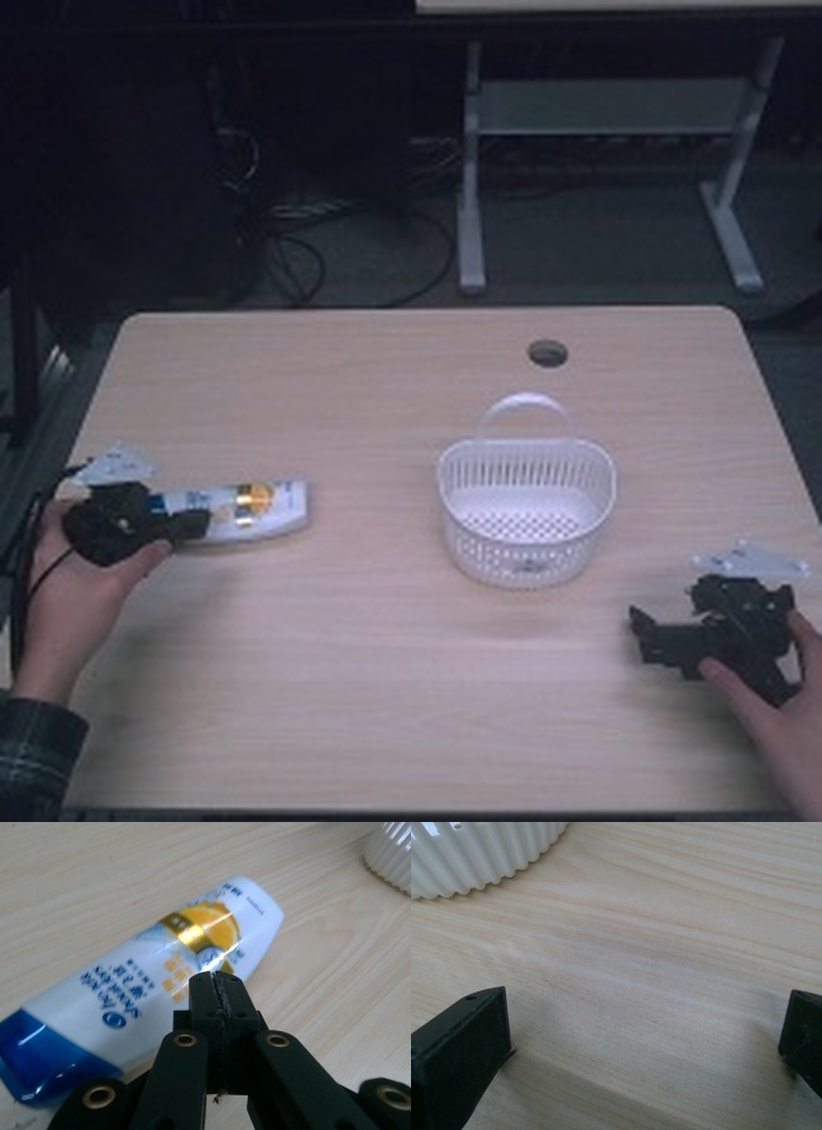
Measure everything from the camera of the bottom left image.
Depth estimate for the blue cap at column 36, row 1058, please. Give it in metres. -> About 0.109 metres.
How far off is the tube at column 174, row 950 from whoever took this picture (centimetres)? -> Estimated at 14.2 centimetres.
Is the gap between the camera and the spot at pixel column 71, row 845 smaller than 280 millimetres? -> yes
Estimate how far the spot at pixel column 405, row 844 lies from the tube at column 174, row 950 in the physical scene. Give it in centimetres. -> Looks like 21.5 centimetres.
